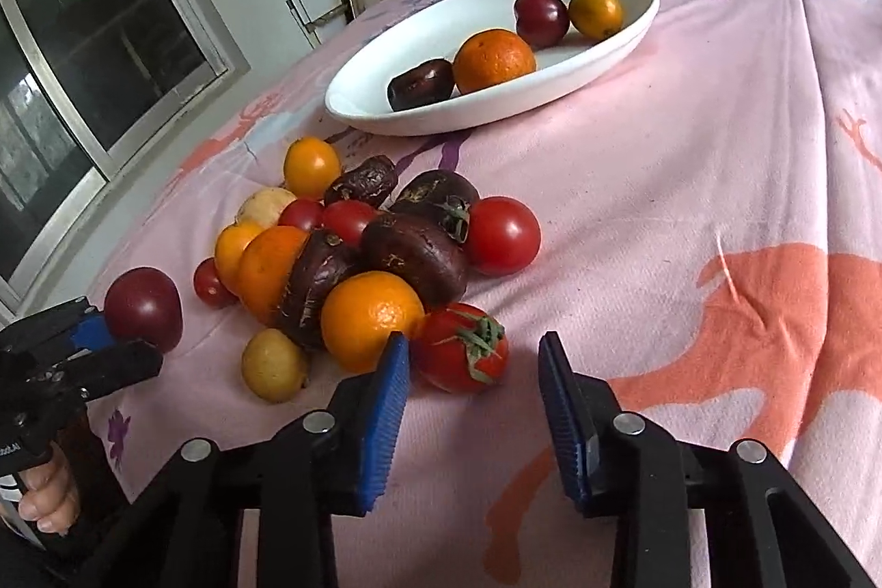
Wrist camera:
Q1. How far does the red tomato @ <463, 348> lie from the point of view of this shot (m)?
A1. 0.115 metres

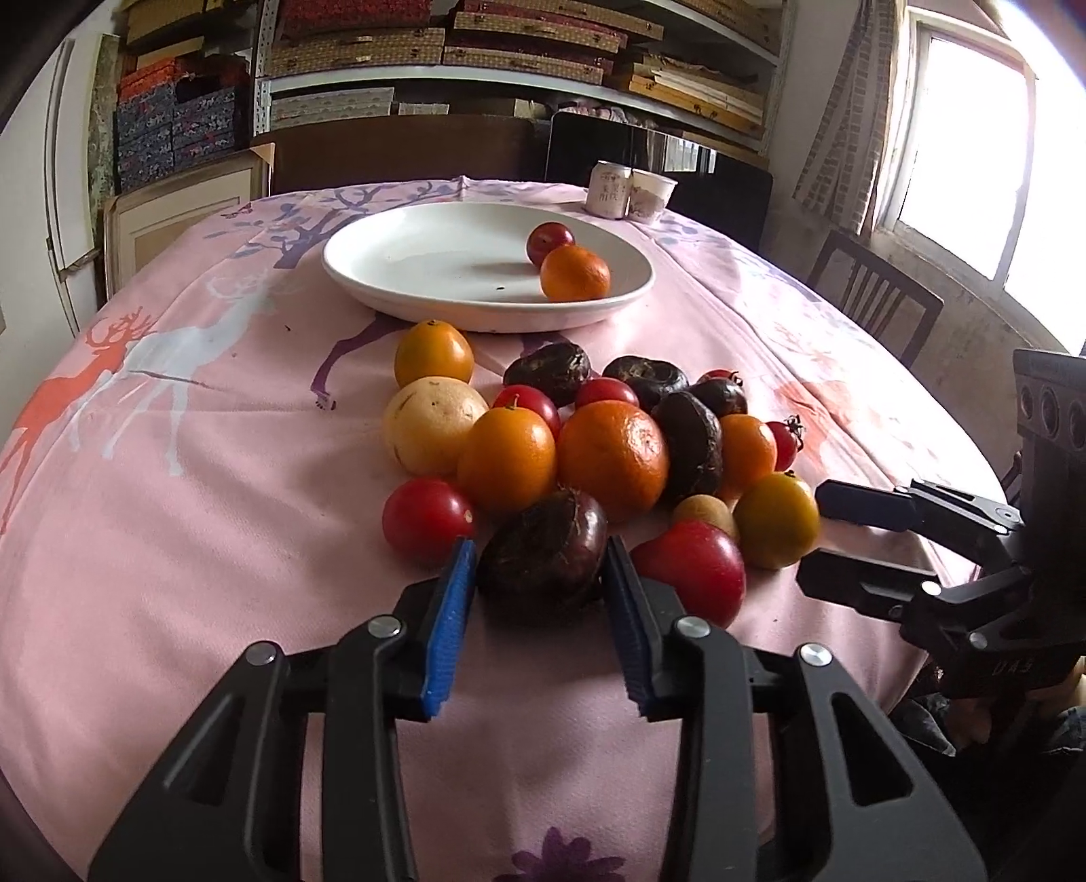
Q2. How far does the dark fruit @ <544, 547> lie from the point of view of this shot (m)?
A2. 0.109 metres

